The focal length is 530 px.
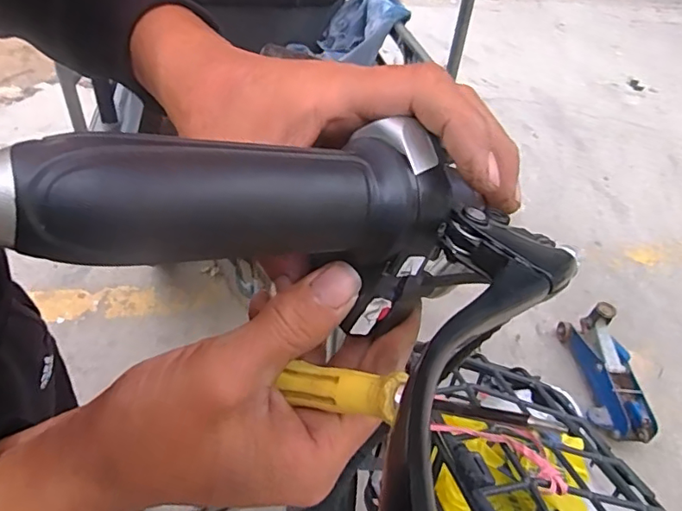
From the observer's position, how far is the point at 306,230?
0.549ft

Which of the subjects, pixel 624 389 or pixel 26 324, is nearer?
pixel 26 324

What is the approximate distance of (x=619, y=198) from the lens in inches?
84.44

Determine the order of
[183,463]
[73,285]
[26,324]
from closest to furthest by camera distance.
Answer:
[183,463] < [26,324] < [73,285]

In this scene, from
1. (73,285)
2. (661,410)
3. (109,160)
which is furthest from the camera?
(73,285)

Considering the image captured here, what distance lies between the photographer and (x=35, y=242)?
0.415 ft

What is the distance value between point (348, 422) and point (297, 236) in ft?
0.252

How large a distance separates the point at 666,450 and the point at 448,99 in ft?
4.947

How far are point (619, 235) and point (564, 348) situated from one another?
0.648 metres

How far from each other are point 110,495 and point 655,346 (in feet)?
5.801

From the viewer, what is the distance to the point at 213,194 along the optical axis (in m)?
0.146

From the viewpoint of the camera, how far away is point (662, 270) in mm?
1826

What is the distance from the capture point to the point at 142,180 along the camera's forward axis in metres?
0.134

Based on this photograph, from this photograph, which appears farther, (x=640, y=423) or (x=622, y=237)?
(x=622, y=237)

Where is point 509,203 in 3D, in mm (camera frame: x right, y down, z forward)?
(68, -21, 212)

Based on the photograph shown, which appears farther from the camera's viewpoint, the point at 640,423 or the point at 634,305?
the point at 634,305

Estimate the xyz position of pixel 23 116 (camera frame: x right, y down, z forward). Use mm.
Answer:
(-1437, -631, 2382)

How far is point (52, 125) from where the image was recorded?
2259 millimetres

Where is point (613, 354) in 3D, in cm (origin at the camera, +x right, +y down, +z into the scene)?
(73.0, 26.5, 140.9)

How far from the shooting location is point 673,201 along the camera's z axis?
7.022 feet

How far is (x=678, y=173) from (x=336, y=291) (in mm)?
2602

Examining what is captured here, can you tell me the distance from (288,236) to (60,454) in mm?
113

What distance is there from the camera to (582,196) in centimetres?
212.8
